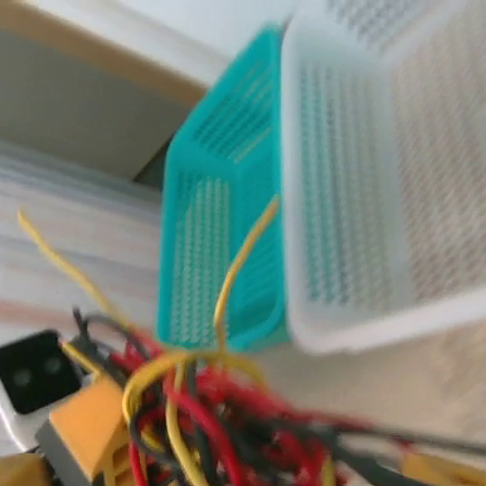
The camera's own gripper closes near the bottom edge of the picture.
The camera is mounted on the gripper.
Along the gripper's pointing direction, the white basket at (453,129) lies ahead of the fingertips by 36.9 cm.
Horizontally, the white basket is offset from the gripper to the right.
The up/down move of the end effector in its own frame that lines it up with the white basket is 1.4 cm up.
